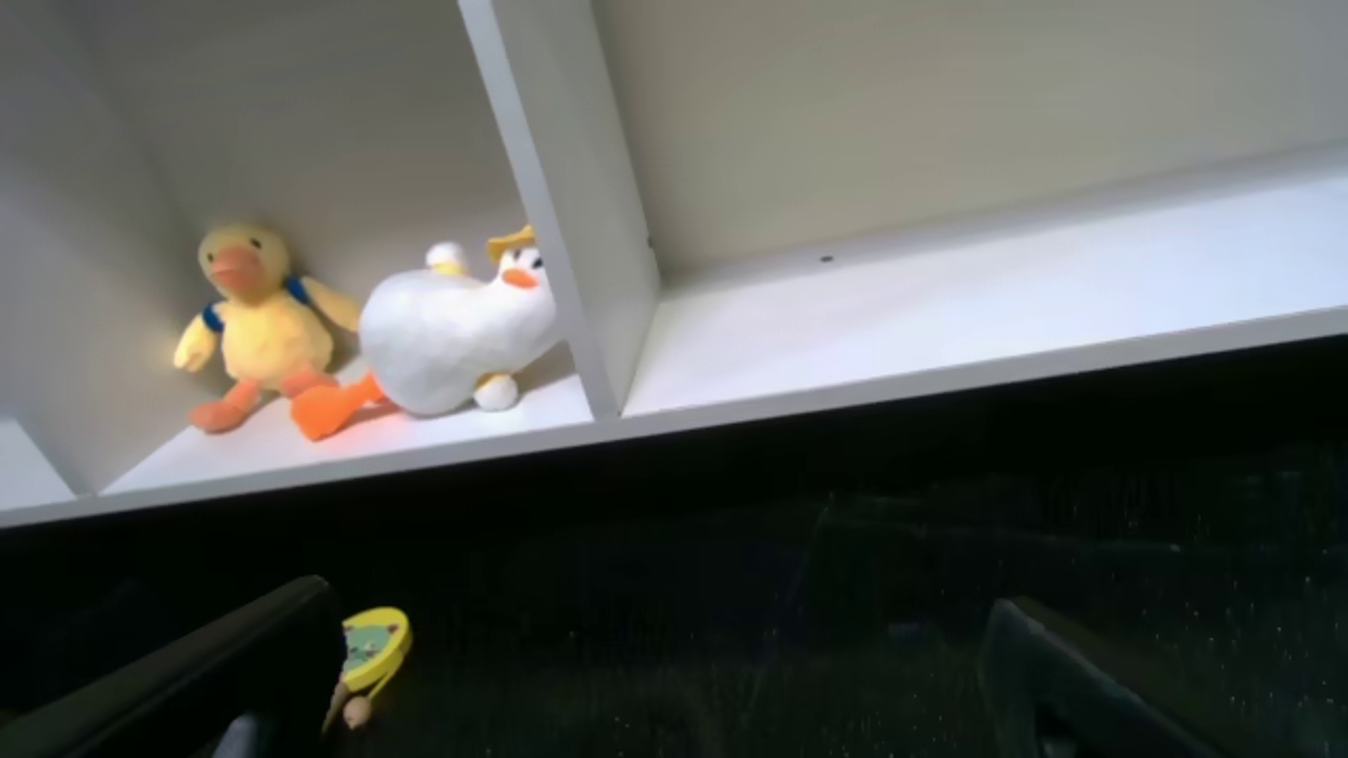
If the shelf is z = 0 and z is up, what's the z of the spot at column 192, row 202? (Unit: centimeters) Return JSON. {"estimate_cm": 12.5}
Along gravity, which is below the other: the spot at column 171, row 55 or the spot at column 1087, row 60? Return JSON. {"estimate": "spot at column 1087, row 60"}
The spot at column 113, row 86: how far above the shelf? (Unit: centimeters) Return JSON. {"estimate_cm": 19.9}
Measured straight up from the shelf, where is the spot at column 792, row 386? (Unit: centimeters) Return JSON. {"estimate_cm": 0.0}
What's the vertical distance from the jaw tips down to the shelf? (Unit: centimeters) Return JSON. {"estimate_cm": 8.4}
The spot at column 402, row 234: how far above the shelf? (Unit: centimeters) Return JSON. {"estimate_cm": 7.4}
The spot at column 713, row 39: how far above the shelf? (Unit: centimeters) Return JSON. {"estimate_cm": 14.0}
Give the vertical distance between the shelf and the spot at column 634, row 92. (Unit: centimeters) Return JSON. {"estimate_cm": 12.2}
